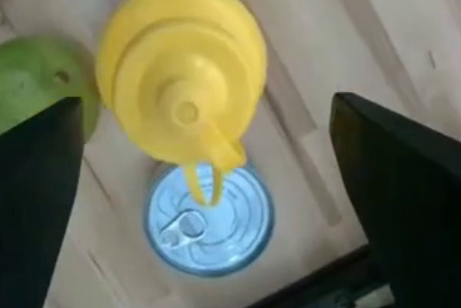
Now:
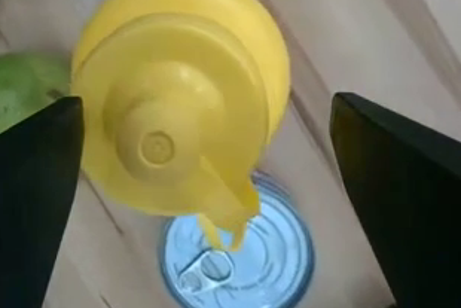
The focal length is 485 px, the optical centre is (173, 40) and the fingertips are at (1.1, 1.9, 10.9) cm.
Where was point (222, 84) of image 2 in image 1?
[225, 72]
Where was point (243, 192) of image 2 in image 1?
[237, 147]
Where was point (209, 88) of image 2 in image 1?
[217, 74]
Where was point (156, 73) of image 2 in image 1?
[179, 62]
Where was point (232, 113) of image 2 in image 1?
[231, 94]
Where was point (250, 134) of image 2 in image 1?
[243, 109]
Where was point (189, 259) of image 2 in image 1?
[169, 219]
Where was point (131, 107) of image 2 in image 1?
[167, 84]
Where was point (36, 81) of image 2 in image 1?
[45, 62]
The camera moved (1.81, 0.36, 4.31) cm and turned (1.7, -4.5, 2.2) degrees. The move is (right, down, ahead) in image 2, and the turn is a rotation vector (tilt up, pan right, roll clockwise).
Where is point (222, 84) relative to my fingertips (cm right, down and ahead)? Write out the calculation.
In image 1: (225, 72)
Lens distortion: small
Corrected for the turn = (225, 72) rotated by (-1.7, 4.5, -2.2) degrees = (266, 84)
Parallax in x = 266 - 222 = 44 px
Pixels from centre = 266 - 173 = 93 px
Depth = (focal length * move right - pixels from centre * move ahead) / parallax = (485 * 1.81 - 93 * 4.31) / 44 = (877.85 - 400.83) / 44 = 477.02 / 44 = 10.8 cm
Right of the camera = (x - centre x) * depth / focal length = (222 - 173) * 10.8 / 485 = 1.1 cm
Down from the camera = (y - centre y) * depth / focal length = (84 - 40) * 10.8 / 485 = 1.0 cm
Offset = (right, down, depth) - fingertips = (1.1, 1.0, 10.8) - (1.1, 1.9, 10.9) = (0.0, -0.9, -0.1) cm
Between the fingers? yes
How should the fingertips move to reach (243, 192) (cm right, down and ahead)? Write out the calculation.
In image 1: (237, 147)
Lens distortion: small
Corrected for the turn = (237, 147) rotated by (-1.7, 4.5, -2.2) degrees = (281, 160)
Parallax in x = 281 - 243 = 38 px
Pixels from centre = 281 - 173 = 108 px
Depth = (focal length * move right - pixels from centre * move ahead) / parallax = (485 * 1.81 - 108 * 4.31) / 38 = (877.85 - 465.48) / 38 = 412.37 / 38 = 10.9 cm
Right of the camera = (x - centre x) * depth / focal length = (243 - 173) * 10.9 / 485 = 1.6 cm
Down from the camera = (y - centre y) * depth / focal length = (192 - 40) * 10.9 / 485 = 3.4 cm
Offset = (right, down, depth) - fingertips = (1.6, 3.4, 10.9) - (1.1, 1.9, 10.9) = (0.5, 1.5, 0.0) cm
Between the fingers? maybe
